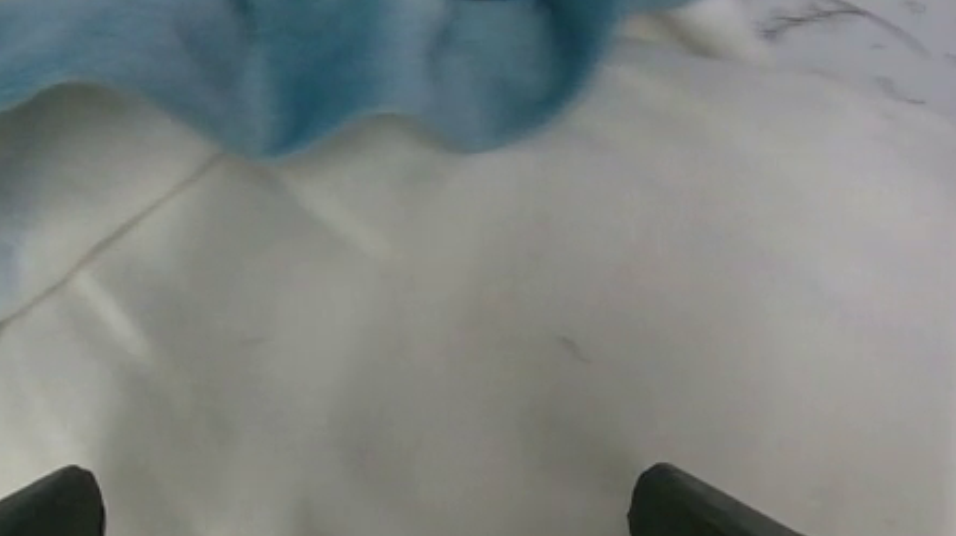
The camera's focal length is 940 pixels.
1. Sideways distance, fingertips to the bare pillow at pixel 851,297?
right 8.4 centimetres
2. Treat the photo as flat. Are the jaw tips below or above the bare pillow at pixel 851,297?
below
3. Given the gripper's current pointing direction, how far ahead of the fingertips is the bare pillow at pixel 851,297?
3.2 centimetres
